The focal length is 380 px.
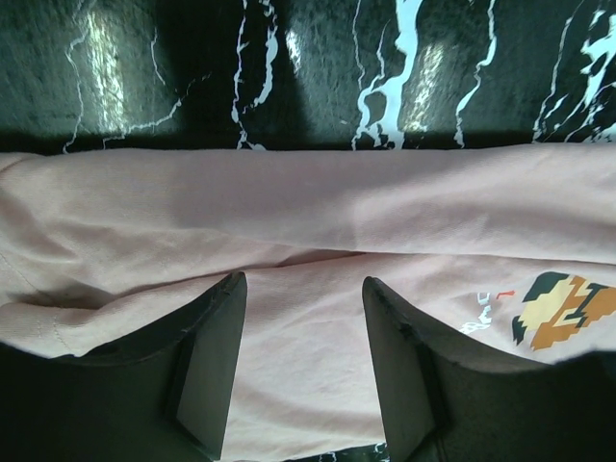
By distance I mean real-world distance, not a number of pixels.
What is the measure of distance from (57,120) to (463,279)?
0.648 ft

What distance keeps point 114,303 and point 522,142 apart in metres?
0.20

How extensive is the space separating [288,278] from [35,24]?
129 mm

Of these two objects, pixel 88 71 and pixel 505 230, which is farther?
pixel 505 230

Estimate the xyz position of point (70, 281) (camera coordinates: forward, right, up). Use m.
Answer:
(0.157, -0.101, -0.020)

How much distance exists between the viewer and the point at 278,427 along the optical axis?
0.29m

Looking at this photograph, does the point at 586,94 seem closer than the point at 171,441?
No

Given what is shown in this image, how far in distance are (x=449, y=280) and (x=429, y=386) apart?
14.2 centimetres

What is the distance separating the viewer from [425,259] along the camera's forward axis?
0.634 ft

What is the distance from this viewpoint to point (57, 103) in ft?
0.41

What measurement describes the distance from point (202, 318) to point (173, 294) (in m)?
0.08

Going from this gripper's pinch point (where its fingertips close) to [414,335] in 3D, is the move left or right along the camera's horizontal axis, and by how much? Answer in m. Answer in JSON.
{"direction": "right", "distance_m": 0.026}

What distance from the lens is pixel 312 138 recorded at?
15.6cm

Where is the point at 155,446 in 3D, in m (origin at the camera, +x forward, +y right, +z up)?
(0.069, -0.029, -0.039)

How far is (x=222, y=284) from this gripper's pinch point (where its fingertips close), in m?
0.04

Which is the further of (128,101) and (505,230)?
(505,230)

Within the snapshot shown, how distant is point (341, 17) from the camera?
131mm

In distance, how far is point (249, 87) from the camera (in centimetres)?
13.8

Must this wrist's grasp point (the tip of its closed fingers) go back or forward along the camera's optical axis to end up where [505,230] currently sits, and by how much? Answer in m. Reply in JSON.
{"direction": "forward", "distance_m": 0.035}

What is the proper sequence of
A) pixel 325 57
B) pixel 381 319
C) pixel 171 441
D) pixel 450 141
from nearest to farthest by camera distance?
pixel 171 441
pixel 381 319
pixel 325 57
pixel 450 141

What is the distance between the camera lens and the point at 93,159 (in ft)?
0.42

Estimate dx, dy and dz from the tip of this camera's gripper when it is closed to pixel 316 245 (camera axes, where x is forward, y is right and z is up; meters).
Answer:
(0.008, 0.005, 0.015)

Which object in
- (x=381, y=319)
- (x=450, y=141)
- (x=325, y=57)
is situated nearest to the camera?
(x=381, y=319)

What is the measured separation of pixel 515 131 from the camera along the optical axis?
0.18m

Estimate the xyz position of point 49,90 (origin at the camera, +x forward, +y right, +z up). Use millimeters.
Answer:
(124, -87, 48)

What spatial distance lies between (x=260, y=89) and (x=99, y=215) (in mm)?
76

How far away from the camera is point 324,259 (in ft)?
0.61
